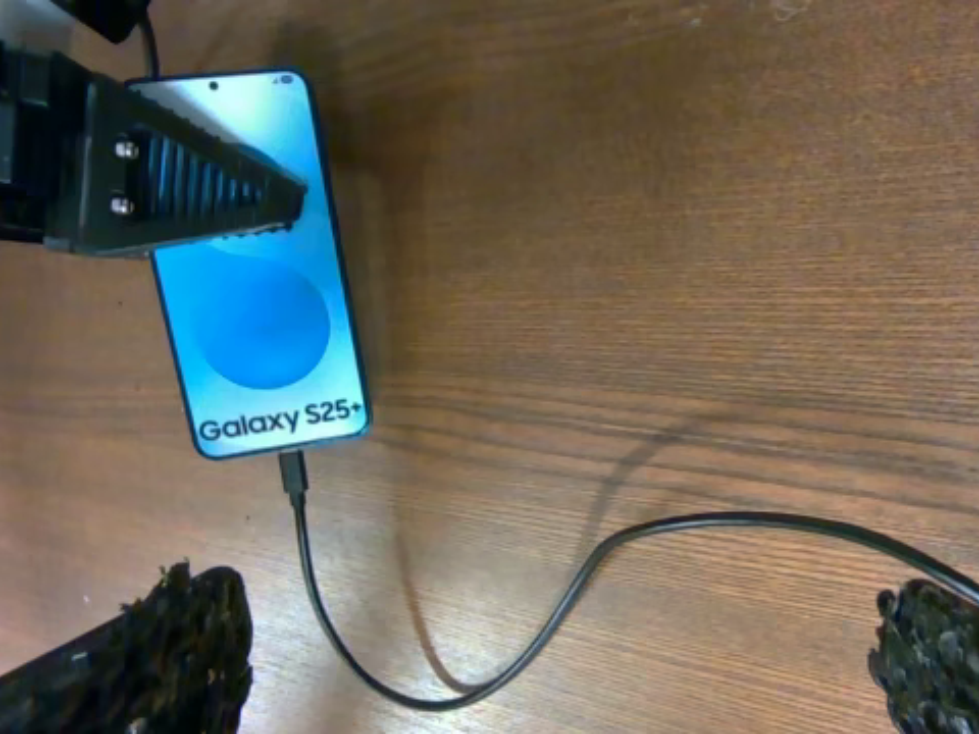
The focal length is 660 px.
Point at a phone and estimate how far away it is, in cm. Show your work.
Position in the image: (251, 288)
Endpoints: (156, 274), (339, 242)
Size in pixels = sqrt((339 - 156)**2 + (274 - 242)**2) = 186 px
Actual size ~ 7.4 cm
Depth = focal length * actual size / size in pixels = 660 * 7.4 / 186 = 26.3 cm
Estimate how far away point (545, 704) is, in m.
0.286
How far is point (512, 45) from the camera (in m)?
0.267
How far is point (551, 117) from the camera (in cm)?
26.1
